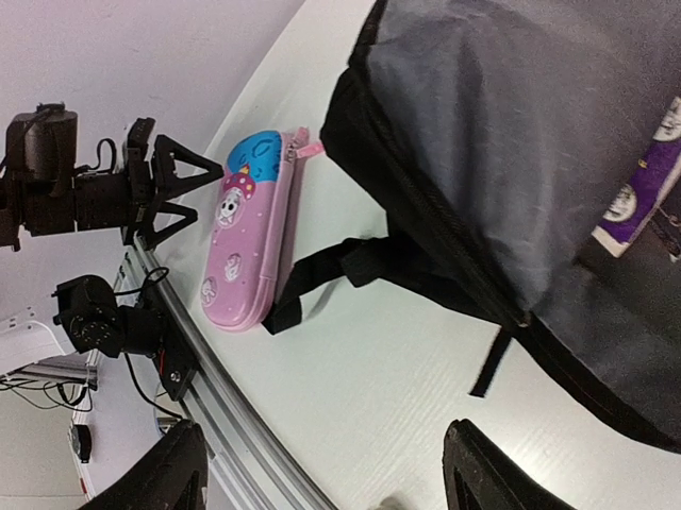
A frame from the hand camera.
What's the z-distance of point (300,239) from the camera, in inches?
~14.6 inches
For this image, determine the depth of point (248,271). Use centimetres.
~34.8 centimetres
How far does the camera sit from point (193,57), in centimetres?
~47.8 centimetres
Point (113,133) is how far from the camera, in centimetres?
~45.3 centimetres
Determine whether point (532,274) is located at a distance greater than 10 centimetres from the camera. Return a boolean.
True
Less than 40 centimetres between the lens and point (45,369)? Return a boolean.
False
